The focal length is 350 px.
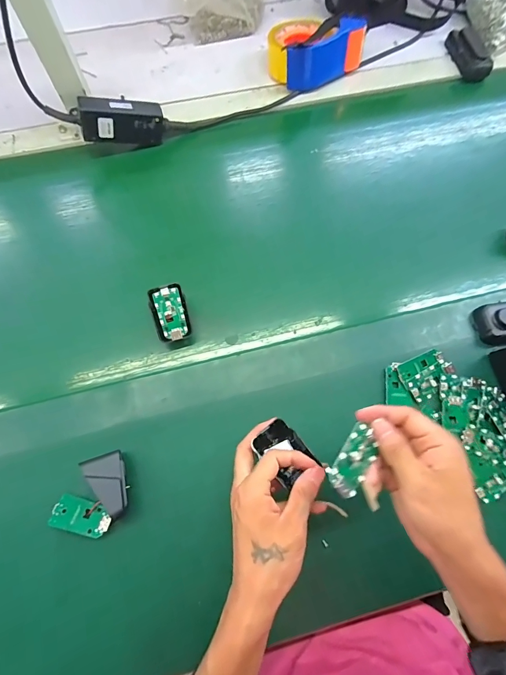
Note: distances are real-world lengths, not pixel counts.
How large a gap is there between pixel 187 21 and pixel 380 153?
0.457m

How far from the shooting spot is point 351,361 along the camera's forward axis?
0.435m

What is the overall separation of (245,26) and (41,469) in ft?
2.627

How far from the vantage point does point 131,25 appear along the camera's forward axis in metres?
0.670

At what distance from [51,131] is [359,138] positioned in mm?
498

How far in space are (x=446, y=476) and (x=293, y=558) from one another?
139 mm

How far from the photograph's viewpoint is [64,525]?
0.357 m

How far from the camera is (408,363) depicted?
423mm

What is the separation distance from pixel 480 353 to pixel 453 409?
0.092 metres

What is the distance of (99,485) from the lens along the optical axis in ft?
1.122

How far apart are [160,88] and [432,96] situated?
1.718ft

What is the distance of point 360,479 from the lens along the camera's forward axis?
29.2 centimetres

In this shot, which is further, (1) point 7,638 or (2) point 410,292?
(2) point 410,292

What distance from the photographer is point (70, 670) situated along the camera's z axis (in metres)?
0.377

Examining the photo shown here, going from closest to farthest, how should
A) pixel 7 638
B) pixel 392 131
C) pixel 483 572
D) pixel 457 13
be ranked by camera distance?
pixel 483 572, pixel 7 638, pixel 392 131, pixel 457 13

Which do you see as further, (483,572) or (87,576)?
(87,576)

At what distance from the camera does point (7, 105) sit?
596mm

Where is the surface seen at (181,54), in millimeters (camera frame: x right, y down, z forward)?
(-131, -518, 636)

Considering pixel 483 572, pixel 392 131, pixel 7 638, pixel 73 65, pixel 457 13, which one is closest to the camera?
pixel 483 572

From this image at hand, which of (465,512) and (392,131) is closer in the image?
(465,512)

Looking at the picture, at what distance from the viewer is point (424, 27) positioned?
669 millimetres

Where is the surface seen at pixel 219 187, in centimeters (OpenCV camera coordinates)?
(-6.5, -29.1, 67.6)

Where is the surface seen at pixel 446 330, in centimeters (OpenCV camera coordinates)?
(25.2, -0.9, 45.2)
